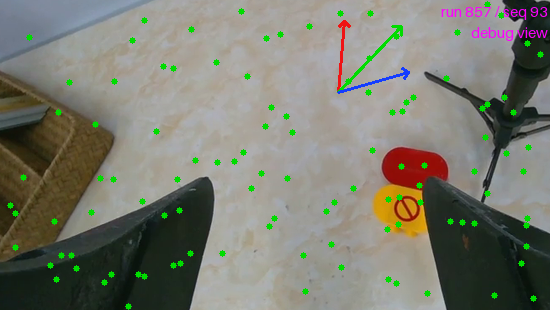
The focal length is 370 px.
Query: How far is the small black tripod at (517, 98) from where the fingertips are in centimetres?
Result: Right now, the small black tripod at (517, 98) is 18.1 centimeters from the gripper tips.
